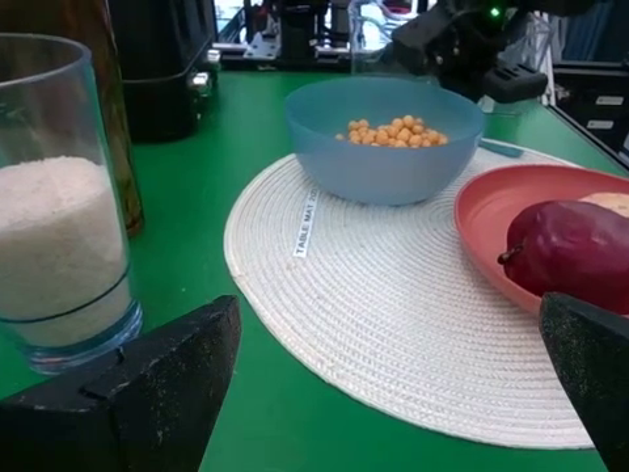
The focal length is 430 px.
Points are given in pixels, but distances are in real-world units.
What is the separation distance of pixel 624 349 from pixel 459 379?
6.32 inches

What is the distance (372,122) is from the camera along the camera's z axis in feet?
1.40

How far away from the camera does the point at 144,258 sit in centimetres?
31.3

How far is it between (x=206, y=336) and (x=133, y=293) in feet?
0.56

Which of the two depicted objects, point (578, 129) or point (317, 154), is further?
point (578, 129)

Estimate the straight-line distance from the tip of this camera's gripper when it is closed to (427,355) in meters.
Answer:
0.14

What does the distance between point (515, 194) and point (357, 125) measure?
0.17 m

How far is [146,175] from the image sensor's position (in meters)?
0.41

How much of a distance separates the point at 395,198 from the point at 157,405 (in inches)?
10.89

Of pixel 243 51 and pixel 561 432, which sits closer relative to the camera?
pixel 561 432

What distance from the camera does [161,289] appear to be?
28.7cm

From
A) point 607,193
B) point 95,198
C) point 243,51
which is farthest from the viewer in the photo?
point 243,51

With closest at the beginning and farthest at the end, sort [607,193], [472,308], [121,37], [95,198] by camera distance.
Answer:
[95,198] → [472,308] → [607,193] → [121,37]

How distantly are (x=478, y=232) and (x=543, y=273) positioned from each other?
9.1 cm

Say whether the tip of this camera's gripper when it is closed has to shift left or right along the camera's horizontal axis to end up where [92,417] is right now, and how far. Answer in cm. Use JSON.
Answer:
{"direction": "left", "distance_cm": 4.9}

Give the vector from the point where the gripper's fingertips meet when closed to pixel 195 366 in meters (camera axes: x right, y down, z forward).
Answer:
(-0.043, 0.005, -0.023)

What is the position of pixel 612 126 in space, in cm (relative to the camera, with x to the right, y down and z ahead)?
(55.7, -20.5, 74.1)

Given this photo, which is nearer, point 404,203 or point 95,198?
point 95,198

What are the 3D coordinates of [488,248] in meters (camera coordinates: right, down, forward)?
(0.127, 0.009, 0.301)

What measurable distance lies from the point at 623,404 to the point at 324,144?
0.860ft

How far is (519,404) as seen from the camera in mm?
207

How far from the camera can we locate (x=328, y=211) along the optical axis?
352 millimetres

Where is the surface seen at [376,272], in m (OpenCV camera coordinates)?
(0.044, 0.025, 0.292)

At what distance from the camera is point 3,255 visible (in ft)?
0.57

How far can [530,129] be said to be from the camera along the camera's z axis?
0.52m

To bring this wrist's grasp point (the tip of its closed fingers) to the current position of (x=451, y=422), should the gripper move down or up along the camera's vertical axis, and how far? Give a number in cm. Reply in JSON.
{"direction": "down", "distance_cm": 7.1}

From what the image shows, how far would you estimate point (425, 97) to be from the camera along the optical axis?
0.40 metres
